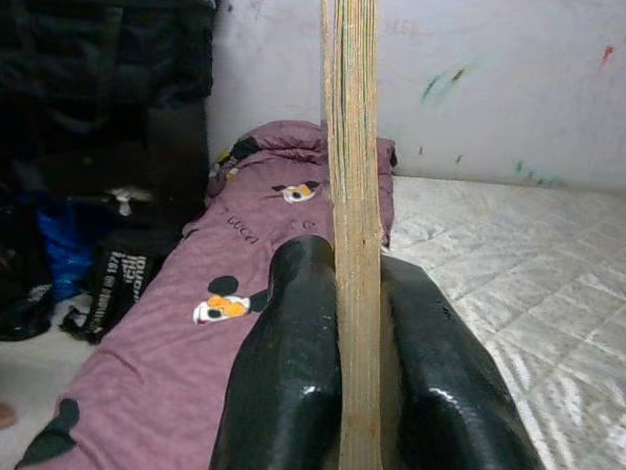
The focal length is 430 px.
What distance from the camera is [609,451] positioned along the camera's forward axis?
1.677 feet

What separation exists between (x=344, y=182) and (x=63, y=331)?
137.1cm

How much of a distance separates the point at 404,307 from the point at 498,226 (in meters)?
1.072

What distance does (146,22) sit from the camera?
0.884m

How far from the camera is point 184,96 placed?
0.985m

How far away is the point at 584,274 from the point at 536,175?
0.538 meters

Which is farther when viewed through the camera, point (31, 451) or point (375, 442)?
point (31, 451)

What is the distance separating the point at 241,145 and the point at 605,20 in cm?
104.5

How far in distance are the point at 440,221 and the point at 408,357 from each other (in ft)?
3.416

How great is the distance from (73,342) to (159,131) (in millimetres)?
633

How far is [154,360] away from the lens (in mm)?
597

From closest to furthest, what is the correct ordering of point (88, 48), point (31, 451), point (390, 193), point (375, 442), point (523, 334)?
1. point (375, 442)
2. point (31, 451)
3. point (523, 334)
4. point (88, 48)
5. point (390, 193)

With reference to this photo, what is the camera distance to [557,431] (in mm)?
534

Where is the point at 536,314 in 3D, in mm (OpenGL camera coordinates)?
(393, -139, -742)

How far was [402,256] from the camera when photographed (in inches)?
35.50

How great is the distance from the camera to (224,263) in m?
0.825

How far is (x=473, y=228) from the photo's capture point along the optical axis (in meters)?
1.027

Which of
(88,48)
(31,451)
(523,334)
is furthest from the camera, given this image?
(88,48)

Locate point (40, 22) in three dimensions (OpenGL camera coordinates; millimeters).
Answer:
(-552, 431, -882)

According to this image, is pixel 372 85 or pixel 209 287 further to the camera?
pixel 209 287

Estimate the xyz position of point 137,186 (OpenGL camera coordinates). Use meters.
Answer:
(-0.438, 0.121, -1.079)

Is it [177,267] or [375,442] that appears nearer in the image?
[375,442]

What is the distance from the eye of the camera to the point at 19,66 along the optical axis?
0.908 m
